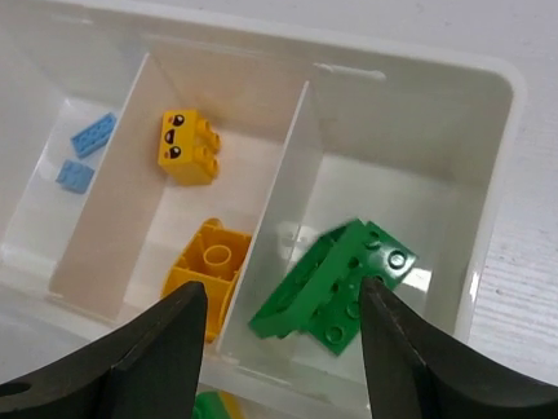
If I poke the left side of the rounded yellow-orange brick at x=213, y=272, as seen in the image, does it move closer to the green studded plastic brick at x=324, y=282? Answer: yes
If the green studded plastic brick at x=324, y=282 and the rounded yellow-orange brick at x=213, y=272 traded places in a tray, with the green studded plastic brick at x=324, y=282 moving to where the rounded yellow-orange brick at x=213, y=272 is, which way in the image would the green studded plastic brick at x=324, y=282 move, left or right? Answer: left
